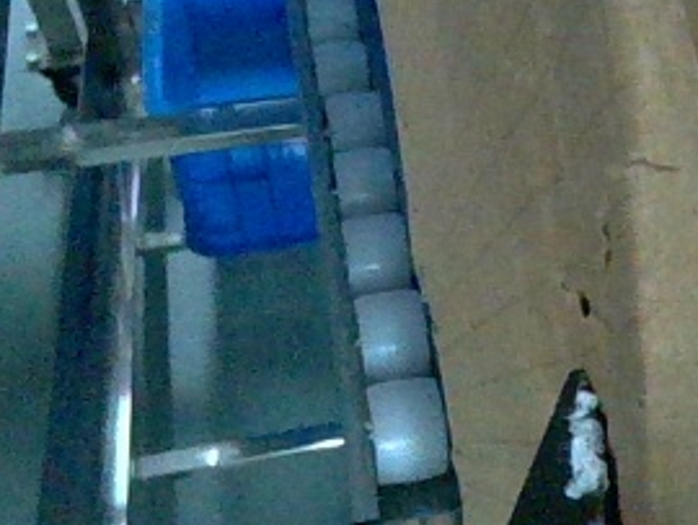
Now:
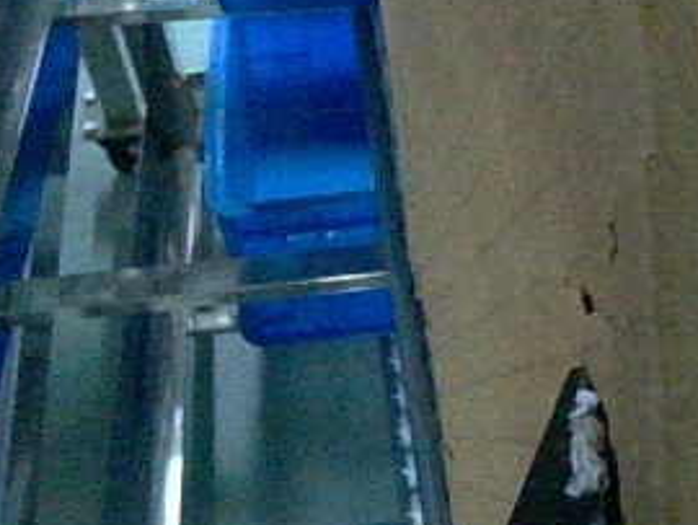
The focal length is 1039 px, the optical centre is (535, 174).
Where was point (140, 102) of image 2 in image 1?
[81, 27]
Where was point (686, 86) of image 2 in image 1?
moved
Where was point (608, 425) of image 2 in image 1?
on the gripper
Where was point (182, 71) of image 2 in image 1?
out of view
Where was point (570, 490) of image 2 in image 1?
on the gripper
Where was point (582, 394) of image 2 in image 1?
on the gripper
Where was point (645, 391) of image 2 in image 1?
on the gripper
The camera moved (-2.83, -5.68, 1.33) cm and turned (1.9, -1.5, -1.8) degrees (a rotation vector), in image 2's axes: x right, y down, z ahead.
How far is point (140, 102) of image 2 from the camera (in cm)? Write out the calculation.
Same point in image 1: (81, 27)
Lens distortion: small
With the camera's turn undone = (81, 27) rotated by (-1.9, 1.5, 1.8) degrees = (119, 50)
Parallax in y = 50 − 102 = -52 px
Pixels from centre = 50 − 174 = -124 px
Depth = (focal length × move down − pixels from centre × move ahead) ÷ parallax = (1039 × (-5.68) − (-124) × 1.33) ÷ (-52) = (-5901.52 − (-164.92)) ÷ (-52) = -5736.6 ÷ (-52) = 110.3 cm
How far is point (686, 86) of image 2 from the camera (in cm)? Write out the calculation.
Same point in image 1: it moved, so can't triangulate
Depth by eye ≈ 6.7 cm
